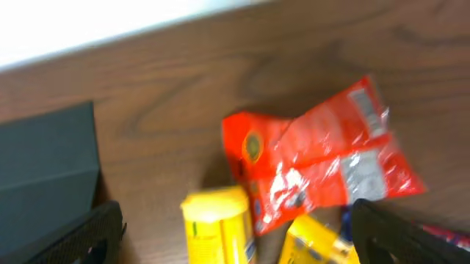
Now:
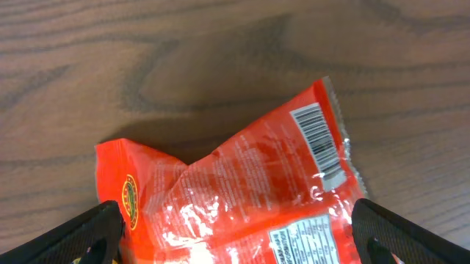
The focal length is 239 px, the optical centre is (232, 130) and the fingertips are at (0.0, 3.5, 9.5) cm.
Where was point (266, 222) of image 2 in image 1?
[338, 153]
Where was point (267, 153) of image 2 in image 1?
[337, 115]
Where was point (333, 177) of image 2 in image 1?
[377, 130]
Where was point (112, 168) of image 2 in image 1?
[235, 130]
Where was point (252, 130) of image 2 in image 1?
[327, 103]
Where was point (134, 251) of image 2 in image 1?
[257, 174]
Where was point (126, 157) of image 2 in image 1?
[246, 122]
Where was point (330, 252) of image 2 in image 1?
[376, 173]
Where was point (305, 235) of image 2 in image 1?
[362, 164]
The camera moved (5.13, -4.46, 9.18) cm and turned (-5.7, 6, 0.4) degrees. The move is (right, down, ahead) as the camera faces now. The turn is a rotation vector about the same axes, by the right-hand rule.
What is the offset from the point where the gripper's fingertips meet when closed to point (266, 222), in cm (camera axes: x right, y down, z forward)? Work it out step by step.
In image 1: (338, 153)
Lens distortion: small
With the camera's turn undone = (338, 153) rotated by (5.7, -6, -0.4) degrees = (309, 128)
Parallax in y = 128 - 222 = -94 px
Pixels from centre = 128 - 130 = -2 px
Depth = (focal length × move down - pixels from centre × move ahead) / parallax = (239 × (-4.46) - (-2) × 9.18) / (-94) = (-1065.94 - (-18.36)) / (-94) = -1047.58 / (-94) = 11.1 cm
Right of the camera = (x - centre x) × depth / focal length = (266 - 232) × 11.1 / 239 = 1.6 cm
Down from the camera = (y - centre y) × depth / focal length = (222 - 130) × 11.1 / 239 = 4.3 cm
From the fingertips = (right, down, depth) - fingertips = (1.6, 4.3, 11.1) - (0.0, 3.5, 9.5) = (1.6, 0.8, 1.6) cm
Would closing now pinch that exact spot? maybe
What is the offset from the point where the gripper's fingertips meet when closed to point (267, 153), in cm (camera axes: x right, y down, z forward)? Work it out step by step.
In image 1: (337, 115)
Lens distortion: small
With the camera's turn undone = (337, 115) rotated by (5.7, -6, -0.4) degrees = (309, 91)
Parallax in y = 91 - 153 = -62 px
Pixels from centre = 91 - 130 = -39 px
Depth = (focal length × move down - pixels from centre × move ahead) / parallax = (239 × (-4.46) - (-39) × 9.18) / (-62) = (-1065.94 - (-358.02)) / (-62) = -707.92 / (-62) = 11.4 cm
Right of the camera = (x - centre x) × depth / focal length = (267 - 232) × 11.4 / 239 = 1.7 cm
Down from the camera = (y - centre y) × depth / focal length = (153 - 130) × 11.4 / 239 = 1.1 cm
From the fingertips = (right, down, depth) - fingertips = (1.7, 1.1, 11.4) - (0.0, 3.5, 9.5) = (1.7, -2.4, 1.9) cm
Would closing now pinch that exact spot? no
